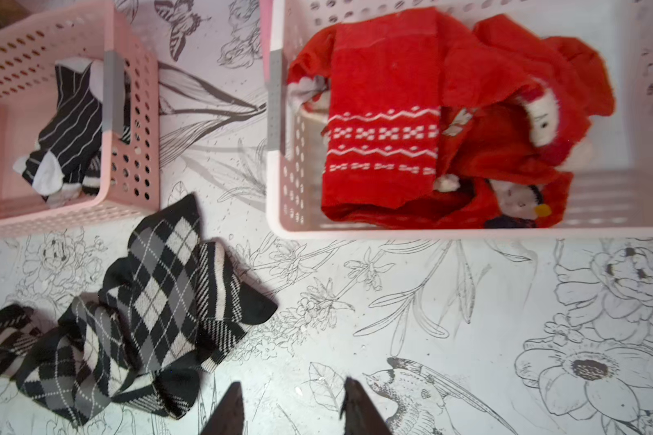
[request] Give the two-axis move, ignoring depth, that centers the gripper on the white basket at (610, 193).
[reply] Translate 25.7 centimeters to the right and 2.0 centimeters up.
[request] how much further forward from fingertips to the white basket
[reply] Around 15.6 centimeters forward.
